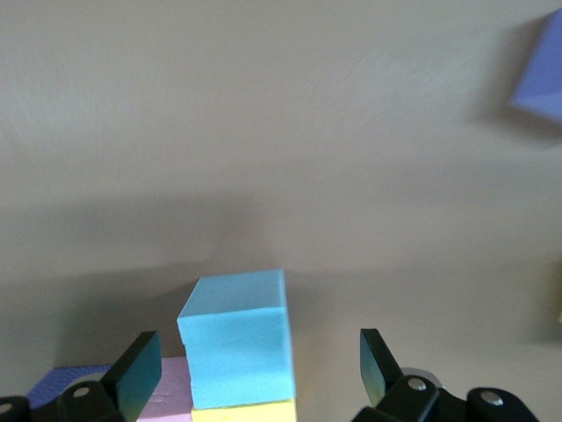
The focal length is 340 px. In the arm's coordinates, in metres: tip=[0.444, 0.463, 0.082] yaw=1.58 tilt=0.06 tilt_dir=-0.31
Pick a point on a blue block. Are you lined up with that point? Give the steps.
Blue block: at (233, 320)
Going straight down, the gripper lands at: (263, 314)
Gap right in the image ~ -0.017 m
Gap up in the image ~ -0.003 m
Image right, in the arm's axes = (cos(yaw), sin(yaw)) = (cos(1.58), sin(1.58)) = (-0.009, 1.000)
Image up, in the arm's axes = (-sin(yaw), cos(yaw)) = (-1.000, -0.009)
Move = gap right * image right + gap up * image up = -0.017 * (-0.009, 1.000) + (-0.003) * (-1.000, -0.009) = (0.003, -0.017) m
Target = tip + move = (0.444, 0.463) + (0.003, -0.017) = (0.447, 0.446) m
Length of the move = sqrt(0.003**2 + (-0.017)**2) = 0.017 m
Lined up (within 0.02 m)? 0.017 < 0.02, so yes
